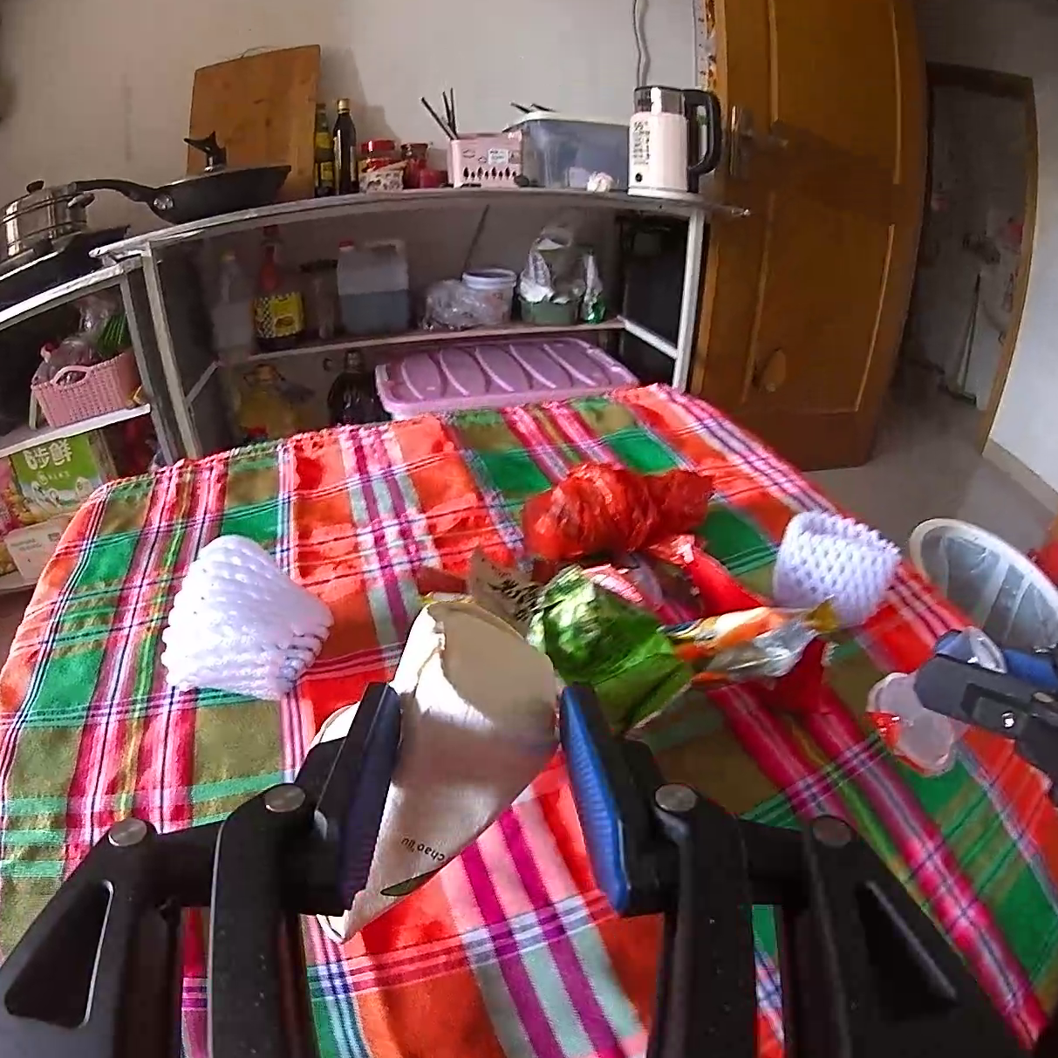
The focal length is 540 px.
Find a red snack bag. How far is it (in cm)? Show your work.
Location: (602, 508)
Endpoints: (610, 465), (623, 551)
Size in the image = √((623 - 610)² + (551 - 465)²) = 87 px
Physical size ≈ 4.8 cm
Depth = focal length × physical size / size in the image = 540 × 4.8 / 87 = 29.8 cm
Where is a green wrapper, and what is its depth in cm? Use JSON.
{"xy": [602, 641], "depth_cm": 18.7}
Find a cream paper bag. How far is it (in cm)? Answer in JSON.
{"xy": [476, 688], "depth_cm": 11.5}
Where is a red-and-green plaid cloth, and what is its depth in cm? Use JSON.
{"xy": [505, 968], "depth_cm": 13.9}
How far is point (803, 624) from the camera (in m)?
0.163
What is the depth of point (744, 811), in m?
0.178
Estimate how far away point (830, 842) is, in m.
0.061
